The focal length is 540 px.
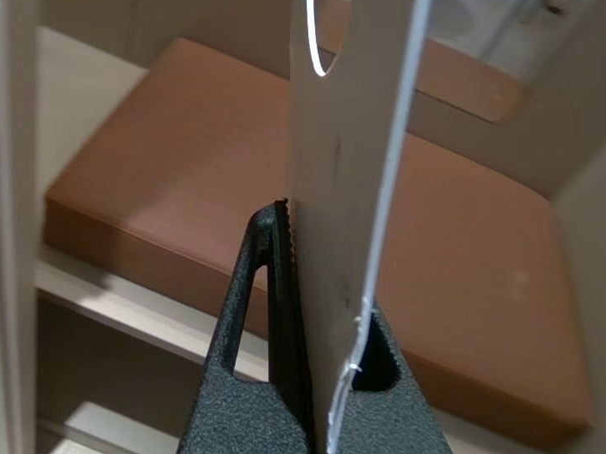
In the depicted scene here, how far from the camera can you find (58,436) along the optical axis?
2.813 ft

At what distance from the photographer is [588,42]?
811 mm

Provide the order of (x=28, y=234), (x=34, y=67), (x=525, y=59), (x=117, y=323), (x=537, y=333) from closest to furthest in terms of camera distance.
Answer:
1. (x=34, y=67)
2. (x=28, y=234)
3. (x=117, y=323)
4. (x=537, y=333)
5. (x=525, y=59)

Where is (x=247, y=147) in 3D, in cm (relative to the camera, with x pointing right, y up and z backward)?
(-7.8, 10.9, -74.4)

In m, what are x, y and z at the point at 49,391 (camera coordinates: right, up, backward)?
(-0.424, -0.274, -0.847)

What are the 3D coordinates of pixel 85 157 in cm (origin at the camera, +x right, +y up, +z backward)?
(-26.3, 8.5, -62.6)

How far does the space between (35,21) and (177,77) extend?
1.592 ft

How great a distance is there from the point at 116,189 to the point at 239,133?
21.4cm

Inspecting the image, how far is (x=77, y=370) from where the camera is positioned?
0.888 m

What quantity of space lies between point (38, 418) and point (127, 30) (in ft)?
2.196

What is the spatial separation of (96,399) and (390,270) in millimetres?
548

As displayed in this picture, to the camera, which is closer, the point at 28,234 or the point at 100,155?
the point at 28,234

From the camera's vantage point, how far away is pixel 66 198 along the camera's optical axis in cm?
57.9

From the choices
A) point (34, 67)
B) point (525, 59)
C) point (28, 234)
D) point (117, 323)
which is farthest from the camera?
point (525, 59)

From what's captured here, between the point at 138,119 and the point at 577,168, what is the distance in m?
0.697

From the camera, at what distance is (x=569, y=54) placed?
0.825 metres

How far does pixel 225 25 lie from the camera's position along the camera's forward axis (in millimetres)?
874

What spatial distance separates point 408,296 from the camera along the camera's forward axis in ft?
2.182

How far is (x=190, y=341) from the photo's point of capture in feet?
2.042

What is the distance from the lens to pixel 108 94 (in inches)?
34.17

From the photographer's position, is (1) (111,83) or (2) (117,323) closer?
(2) (117,323)

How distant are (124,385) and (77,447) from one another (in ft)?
0.419

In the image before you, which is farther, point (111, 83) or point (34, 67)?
point (111, 83)
